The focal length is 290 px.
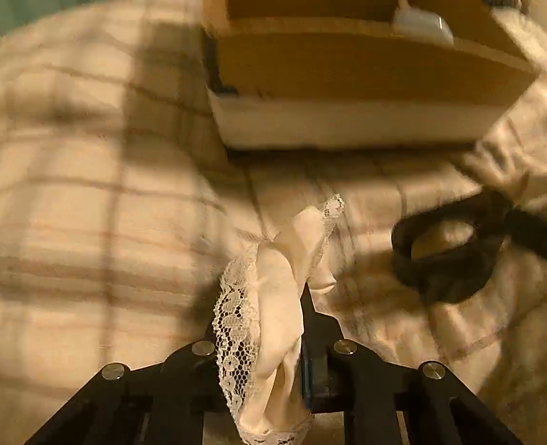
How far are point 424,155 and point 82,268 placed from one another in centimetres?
23.2

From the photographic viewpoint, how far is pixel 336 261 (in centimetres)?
16.7

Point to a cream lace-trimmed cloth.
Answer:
[276,311]

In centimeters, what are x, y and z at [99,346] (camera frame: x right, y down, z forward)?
(-6.5, 4.7, 9.0)

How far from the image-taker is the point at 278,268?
9.9 centimetres

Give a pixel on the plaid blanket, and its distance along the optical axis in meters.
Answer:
[57,225], 0.101 meters

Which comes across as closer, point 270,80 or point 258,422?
point 258,422

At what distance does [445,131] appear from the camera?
180mm

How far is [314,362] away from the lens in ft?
0.25

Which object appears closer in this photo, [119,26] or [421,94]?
[421,94]

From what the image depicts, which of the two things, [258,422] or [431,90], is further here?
[431,90]

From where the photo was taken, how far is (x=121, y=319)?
0.10 metres

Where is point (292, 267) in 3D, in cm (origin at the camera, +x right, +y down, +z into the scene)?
(0.7, 1.6, 10.4)

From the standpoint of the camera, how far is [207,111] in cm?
20.8

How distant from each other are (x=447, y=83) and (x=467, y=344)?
0.15 meters

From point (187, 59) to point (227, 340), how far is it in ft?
0.76

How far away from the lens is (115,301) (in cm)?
10.6

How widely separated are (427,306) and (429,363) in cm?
10.3

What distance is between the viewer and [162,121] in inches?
7.05
